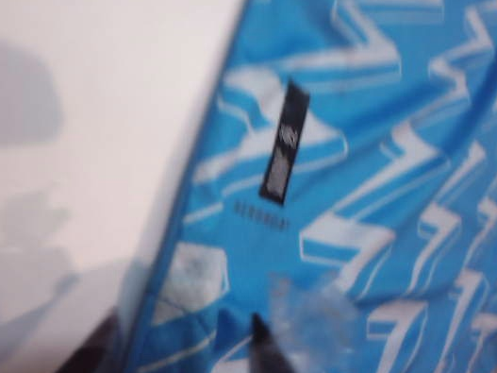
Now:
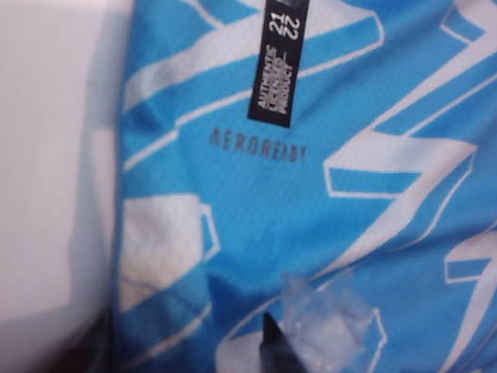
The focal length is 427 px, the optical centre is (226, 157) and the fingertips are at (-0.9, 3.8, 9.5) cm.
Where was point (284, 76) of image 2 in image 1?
[284, 171]
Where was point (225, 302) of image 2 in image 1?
[224, 332]
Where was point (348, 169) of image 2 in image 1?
[314, 241]
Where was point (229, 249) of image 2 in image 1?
[235, 290]
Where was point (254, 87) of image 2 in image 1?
[265, 175]
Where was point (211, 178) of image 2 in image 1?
[231, 235]
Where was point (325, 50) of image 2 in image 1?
[311, 156]
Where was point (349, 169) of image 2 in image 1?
[315, 241]
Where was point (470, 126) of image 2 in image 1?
[393, 218]
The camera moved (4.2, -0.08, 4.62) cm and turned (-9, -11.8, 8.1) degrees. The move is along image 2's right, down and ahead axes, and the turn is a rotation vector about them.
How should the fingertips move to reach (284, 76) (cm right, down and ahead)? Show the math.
In image 1: (284, 171)
Lens distortion: small
Without the rotation = (284, 171) rotated by (9, 11.8, -8.1) degrees = (375, 87)
Disparity in x = 375 − 284 = 91 px
Pixels from centre = 375 − 226 = 149 px
Depth = (focal length × move right − pixels from centre × move ahead) / disparity = (427 × 4.2 − 149 × 4.62) / 91 = (1793.4 − 688.38) / 91 = 1105.02 / 91 = 12.1 cm
Right of the camera = (x − centre x) × depth / focal length = (284 − 226) × 12.1 / 427 = 1.6 cm
Down from the camera = (y − centre y) × depth / focal length = (76 − 157) × 12.1 / 427 = -2.3 cm
From the fingertips = (right, down, depth) − fingertips = (1.6, -2.3, 12.1) − (-0.9, 3.8, 9.5) = (2.5, -6.1, 2.6) cm
Between the fingers? no
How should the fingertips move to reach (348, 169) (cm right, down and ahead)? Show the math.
In image 1: (314, 241)
Lens distortion: small
Without the rotation = (314, 241) rotated by (9, 11.8, -8.1) degrees = (416, 156)
Disparity in x = 416 − 348 = 68 px
Pixels from centre = 416 − 226 = 190 px
Depth = (focal length × move right − pixels from centre × move ahead) / disparity = (427 × 4.2 − 190 × 4.62) / 68 = (1793.4 − 877.8) / 68 = 915.6 / 68 = 13.5 cm
Right of the camera = (x − centre x) × depth / focal length = (348 − 226) × 13.5 / 427 = 3.9 cm
Down from the camera = (y − centre y) × depth / focal length = (169 − 157) × 13.5 / 427 = 0.4 cm
From the fingertips = (right, down, depth) − fingertips = (3.9, 0.4, 13.5) − (-0.9, 3.8, 9.5) = (4.8, -3.4, 4.0) cm
Between the fingers? no
